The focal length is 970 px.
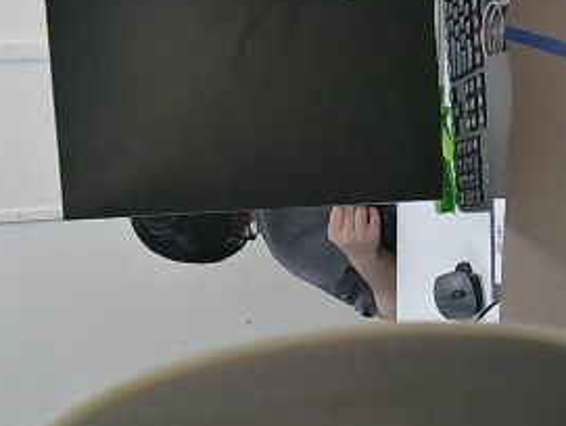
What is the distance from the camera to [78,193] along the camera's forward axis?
2.500 ft

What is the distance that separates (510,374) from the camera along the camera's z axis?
140 millimetres

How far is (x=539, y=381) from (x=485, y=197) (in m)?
0.93

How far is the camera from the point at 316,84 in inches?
31.70

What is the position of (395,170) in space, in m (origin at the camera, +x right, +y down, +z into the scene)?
(0.095, -0.036, 0.817)

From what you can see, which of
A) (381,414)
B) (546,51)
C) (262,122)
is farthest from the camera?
(262,122)

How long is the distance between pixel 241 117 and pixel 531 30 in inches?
9.28

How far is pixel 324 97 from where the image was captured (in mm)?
806

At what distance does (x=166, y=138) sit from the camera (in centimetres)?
77.8

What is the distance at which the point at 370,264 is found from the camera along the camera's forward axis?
1.58 meters

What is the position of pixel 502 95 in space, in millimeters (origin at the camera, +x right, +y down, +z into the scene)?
(191, -102, 849)

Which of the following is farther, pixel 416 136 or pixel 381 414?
pixel 416 136

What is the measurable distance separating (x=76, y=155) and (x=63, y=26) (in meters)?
0.10

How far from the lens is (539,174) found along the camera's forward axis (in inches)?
27.61

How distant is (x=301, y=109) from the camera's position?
0.80 metres

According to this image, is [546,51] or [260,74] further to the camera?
[260,74]

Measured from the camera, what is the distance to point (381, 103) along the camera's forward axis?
2.677 ft

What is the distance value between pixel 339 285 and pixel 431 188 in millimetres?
903

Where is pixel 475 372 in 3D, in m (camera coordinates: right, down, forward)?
(0.028, 0.024, 0.141)

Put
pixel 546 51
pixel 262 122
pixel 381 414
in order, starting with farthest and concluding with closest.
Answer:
1. pixel 262 122
2. pixel 546 51
3. pixel 381 414

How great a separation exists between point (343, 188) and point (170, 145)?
0.15 meters

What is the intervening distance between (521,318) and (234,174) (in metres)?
0.26
